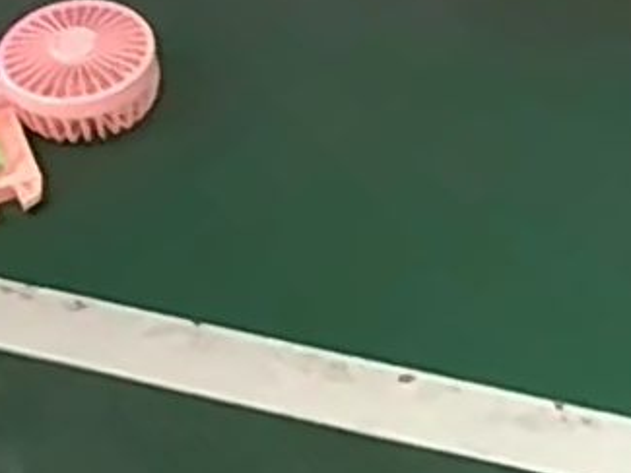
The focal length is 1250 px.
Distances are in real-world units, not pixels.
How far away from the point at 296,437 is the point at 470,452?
8.0 cm

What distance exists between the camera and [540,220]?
0.901 metres

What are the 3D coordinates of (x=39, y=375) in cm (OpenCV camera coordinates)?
(-12.9, 6.5, 59.4)

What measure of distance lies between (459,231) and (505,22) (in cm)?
15.5

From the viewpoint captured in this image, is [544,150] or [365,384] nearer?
[365,384]

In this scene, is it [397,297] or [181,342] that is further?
[397,297]

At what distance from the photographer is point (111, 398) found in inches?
23.00

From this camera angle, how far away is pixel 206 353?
23.37 inches

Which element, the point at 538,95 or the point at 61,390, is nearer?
the point at 61,390

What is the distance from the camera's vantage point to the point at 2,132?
70.4 centimetres

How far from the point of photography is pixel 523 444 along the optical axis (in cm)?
56.1

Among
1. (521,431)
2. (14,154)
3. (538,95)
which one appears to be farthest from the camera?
(538,95)

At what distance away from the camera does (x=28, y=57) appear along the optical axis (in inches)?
27.94

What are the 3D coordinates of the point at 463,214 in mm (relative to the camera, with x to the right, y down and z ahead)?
(107, -16, 905)

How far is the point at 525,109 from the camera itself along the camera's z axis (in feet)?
2.886

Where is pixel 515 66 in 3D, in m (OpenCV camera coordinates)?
(0.139, -0.118, 0.869)

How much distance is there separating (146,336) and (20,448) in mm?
78

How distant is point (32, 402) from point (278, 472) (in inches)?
4.73

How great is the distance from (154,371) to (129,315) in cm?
3.5

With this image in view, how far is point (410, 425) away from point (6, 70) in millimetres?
310

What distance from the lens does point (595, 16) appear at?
85.0cm

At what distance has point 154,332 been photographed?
602mm

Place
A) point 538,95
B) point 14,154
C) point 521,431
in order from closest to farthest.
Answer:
point 521,431 → point 14,154 → point 538,95
